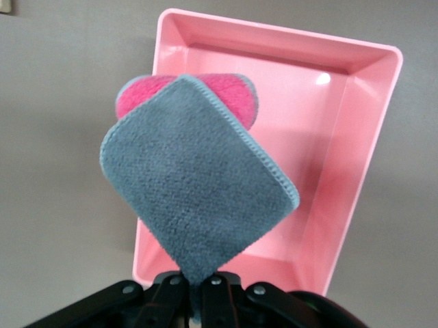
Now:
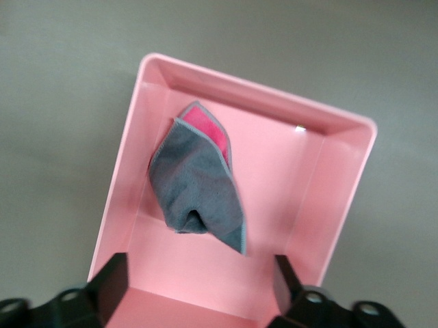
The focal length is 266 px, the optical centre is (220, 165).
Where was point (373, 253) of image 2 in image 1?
[404, 190]
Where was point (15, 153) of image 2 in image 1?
[56, 128]
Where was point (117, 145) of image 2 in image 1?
hidden
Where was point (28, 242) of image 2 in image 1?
[80, 207]
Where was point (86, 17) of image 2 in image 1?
out of view
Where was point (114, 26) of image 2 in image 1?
out of view
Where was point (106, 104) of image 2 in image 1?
[129, 71]
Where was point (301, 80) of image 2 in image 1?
[320, 19]
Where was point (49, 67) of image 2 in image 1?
[72, 41]
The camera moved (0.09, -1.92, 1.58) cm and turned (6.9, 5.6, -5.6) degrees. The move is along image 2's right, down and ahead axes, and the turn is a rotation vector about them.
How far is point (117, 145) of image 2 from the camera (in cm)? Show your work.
Match in image 1: hidden, so can't triangulate
Depth ~ 36.2 cm
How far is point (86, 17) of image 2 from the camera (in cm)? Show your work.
Match in image 1: out of view, so can't triangulate
Depth ~ 33.9 cm
